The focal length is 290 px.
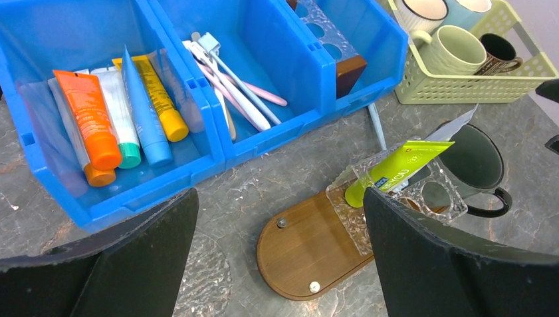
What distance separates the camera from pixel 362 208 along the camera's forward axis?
0.36m

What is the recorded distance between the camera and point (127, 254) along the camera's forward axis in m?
0.08

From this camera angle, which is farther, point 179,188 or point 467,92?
point 467,92

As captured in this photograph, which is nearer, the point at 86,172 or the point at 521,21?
the point at 86,172

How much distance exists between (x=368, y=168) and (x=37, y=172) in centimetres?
28.9

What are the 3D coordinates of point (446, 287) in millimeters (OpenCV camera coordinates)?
(44, 34, 74)

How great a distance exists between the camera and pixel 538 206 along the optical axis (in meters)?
0.46

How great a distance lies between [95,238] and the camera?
85mm

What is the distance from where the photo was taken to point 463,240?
0.08 meters

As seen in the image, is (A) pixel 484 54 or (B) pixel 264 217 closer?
(B) pixel 264 217

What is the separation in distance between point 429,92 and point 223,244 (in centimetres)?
39.9

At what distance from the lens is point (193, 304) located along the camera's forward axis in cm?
30.4

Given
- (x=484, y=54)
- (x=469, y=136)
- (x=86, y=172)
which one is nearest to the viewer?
(x=86, y=172)

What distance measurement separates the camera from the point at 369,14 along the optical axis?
427mm

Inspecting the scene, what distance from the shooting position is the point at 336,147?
42.9cm

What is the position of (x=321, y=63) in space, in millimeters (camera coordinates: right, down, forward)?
(50, -113, 341)

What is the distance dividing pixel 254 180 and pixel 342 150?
0.14 m

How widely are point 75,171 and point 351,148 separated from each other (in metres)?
0.35

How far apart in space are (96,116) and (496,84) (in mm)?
595

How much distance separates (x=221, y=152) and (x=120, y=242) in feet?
0.77

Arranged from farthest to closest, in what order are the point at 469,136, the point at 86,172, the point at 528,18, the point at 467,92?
1. the point at 528,18
2. the point at 467,92
3. the point at 469,136
4. the point at 86,172

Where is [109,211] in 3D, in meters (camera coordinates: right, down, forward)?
(-0.162, 0.050, 0.275)

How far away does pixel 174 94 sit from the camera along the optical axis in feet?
1.14
